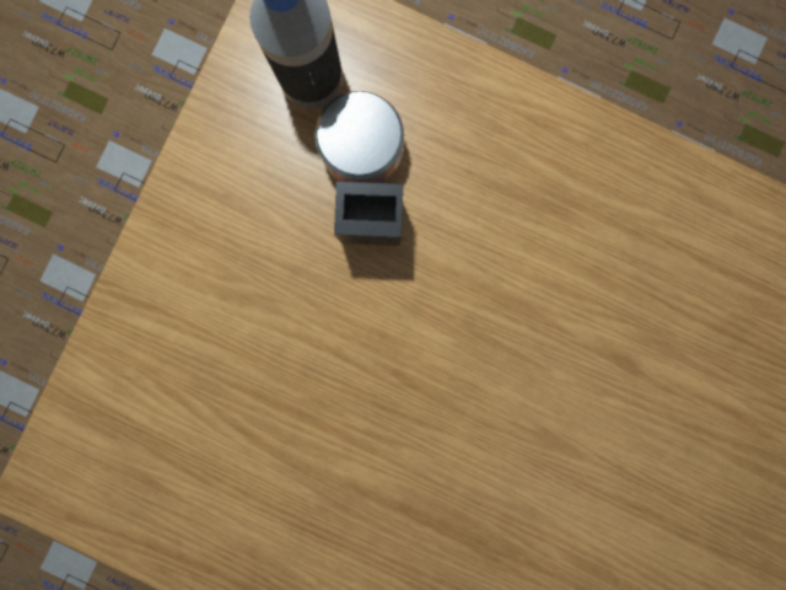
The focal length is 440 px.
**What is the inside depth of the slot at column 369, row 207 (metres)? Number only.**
0.035

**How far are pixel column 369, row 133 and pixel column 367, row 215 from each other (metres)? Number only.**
0.076

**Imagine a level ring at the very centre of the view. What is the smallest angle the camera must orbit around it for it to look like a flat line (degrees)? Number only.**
89

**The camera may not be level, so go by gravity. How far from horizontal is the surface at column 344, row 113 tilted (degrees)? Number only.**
0

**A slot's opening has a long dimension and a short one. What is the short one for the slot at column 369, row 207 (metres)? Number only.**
0.023

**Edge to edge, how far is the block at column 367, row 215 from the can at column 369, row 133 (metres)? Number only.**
0.010

